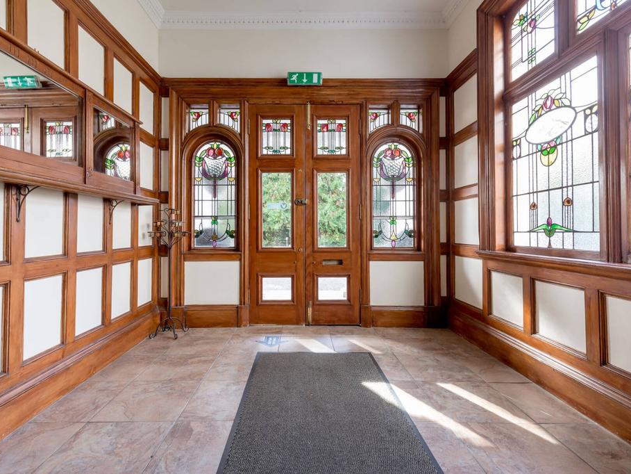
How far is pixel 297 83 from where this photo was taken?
13.0 feet

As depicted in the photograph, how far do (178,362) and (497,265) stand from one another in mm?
3136

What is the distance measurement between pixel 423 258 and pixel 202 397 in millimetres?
2971

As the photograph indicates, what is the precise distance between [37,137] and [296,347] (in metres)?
2.73

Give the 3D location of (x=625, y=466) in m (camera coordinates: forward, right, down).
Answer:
(1.64, 1.59, 1.18)

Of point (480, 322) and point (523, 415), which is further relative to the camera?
point (480, 322)

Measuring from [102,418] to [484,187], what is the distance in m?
3.72

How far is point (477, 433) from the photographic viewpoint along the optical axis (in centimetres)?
189

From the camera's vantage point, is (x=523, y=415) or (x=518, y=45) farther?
(x=518, y=45)

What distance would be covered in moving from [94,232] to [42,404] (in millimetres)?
1329

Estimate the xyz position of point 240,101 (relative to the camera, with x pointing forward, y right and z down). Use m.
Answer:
(4.00, -0.95, -1.72)

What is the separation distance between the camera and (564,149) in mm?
2478

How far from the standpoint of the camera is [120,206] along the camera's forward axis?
3127 millimetres

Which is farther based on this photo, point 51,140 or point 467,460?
point 51,140

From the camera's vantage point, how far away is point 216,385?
2.47 metres

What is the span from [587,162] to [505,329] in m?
1.54

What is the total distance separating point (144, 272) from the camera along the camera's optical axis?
3660mm

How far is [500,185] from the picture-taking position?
10.2 ft

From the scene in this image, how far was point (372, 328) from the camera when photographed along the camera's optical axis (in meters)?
3.99

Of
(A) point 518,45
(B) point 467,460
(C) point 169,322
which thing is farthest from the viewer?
(C) point 169,322

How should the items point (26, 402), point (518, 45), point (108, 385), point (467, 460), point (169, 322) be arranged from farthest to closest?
point (169, 322) > point (518, 45) > point (108, 385) > point (26, 402) > point (467, 460)

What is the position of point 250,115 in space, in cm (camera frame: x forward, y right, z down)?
(404, -83, -155)

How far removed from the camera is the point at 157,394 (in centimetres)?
233
